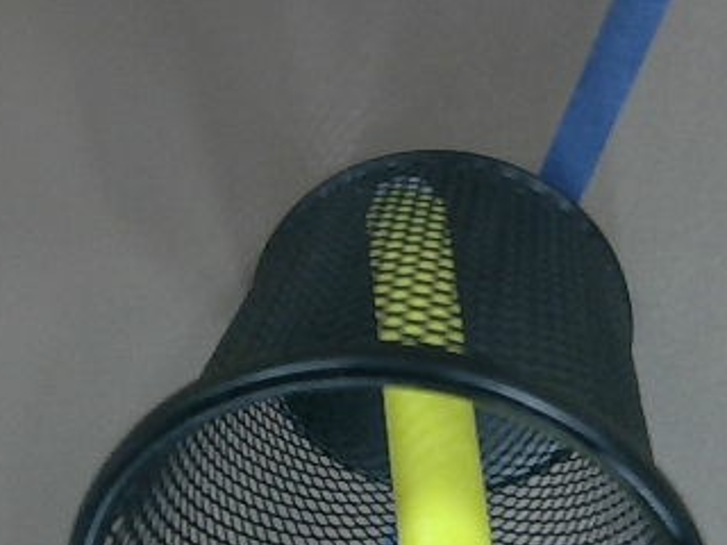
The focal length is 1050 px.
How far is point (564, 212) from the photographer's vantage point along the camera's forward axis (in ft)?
0.69

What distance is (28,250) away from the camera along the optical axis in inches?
9.26

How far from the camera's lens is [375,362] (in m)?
0.12

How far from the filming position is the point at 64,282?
0.777 feet

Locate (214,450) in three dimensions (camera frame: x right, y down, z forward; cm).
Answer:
(-2.8, 3.4, 19.8)

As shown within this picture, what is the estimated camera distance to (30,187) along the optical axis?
22.9 cm

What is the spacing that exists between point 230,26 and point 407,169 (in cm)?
4.4

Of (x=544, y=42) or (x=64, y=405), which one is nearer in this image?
(x=544, y=42)

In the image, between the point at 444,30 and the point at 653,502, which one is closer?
the point at 653,502

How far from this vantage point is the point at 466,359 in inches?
4.97

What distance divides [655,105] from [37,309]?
141mm

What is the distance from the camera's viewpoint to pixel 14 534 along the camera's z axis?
26.8 cm

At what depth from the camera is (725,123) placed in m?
0.20

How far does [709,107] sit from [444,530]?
10.1 cm

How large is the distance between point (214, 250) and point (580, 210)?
0.256 ft

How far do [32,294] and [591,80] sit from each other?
0.427ft

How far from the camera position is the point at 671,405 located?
0.749 feet

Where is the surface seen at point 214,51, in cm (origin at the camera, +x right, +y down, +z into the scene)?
(-2.9, -4.4, 21.2)

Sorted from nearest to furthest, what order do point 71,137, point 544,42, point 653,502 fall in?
1. point 653,502
2. point 544,42
3. point 71,137

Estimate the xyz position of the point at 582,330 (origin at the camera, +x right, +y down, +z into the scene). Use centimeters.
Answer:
(3.4, 0.9, 16.1)

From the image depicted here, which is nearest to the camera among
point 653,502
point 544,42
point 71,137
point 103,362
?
point 653,502

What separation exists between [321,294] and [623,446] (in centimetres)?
5.4
